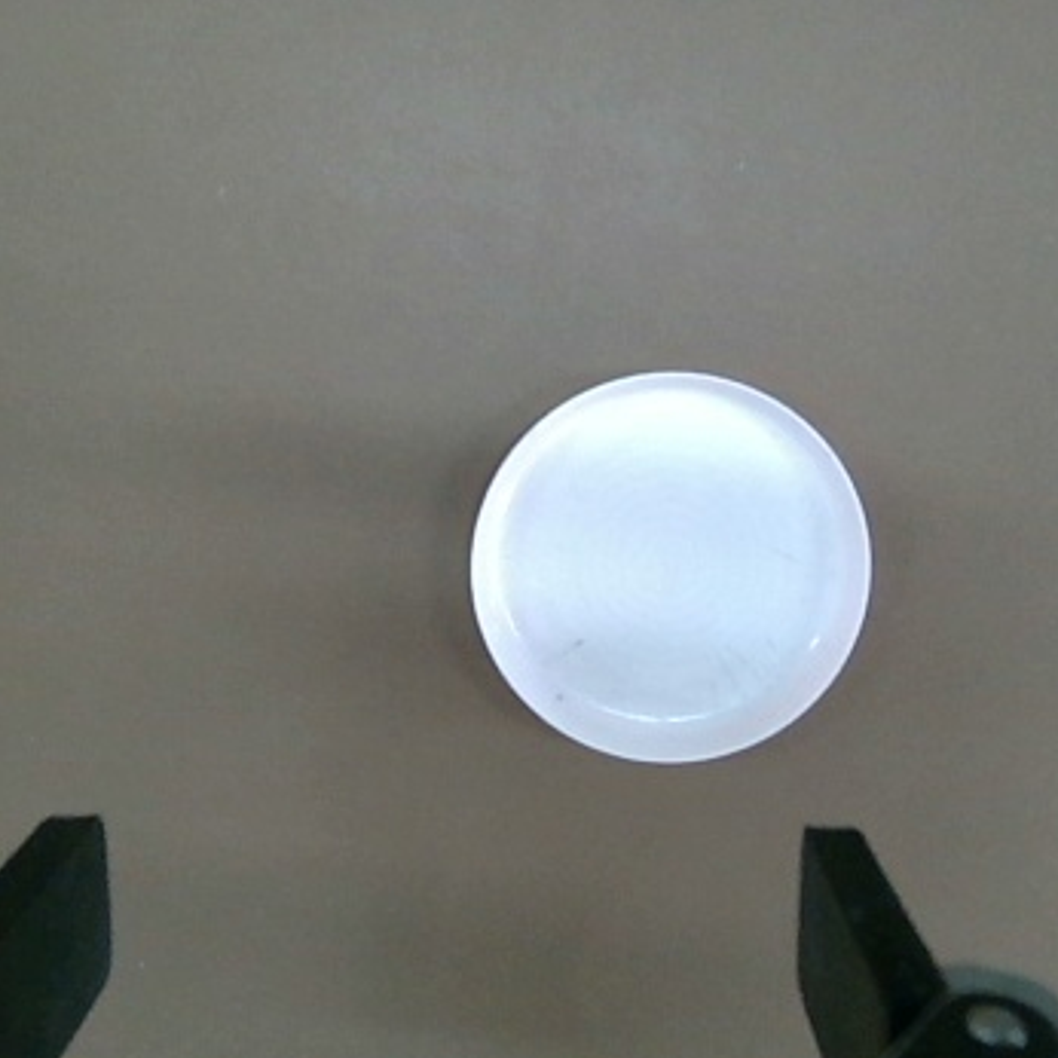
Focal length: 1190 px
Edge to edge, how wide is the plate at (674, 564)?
Around 18.5cm
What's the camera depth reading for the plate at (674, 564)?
Around 56.4cm
